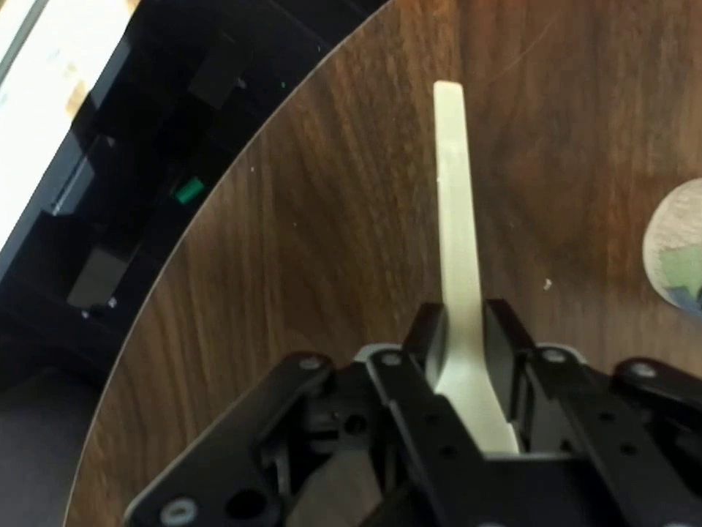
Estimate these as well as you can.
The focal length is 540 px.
<question>Checking: how far is point 108,82 from my camera right now? Reply in plain English.</question>
<answer>About 48.7 centimeters from the camera.</answer>
<question>In this picture, how far from the camera is point 271,223? Reply in plain English.</question>
<answer>Approximately 21.0 centimeters.</answer>
<question>Can you tell how far point 483,199 is from the camera? Reply in plain English.</question>
<answer>Roughly 22.2 centimeters from the viewpoint.</answer>
<question>Could you estimate how far point 306,227 is from the camera? Reply in plain English.</question>
<answer>21.2 centimeters, roughly.</answer>
<question>How far does the camera sit from point 504,68? Reply in plain English.</question>
<answer>About 21.6 centimeters from the camera.</answer>
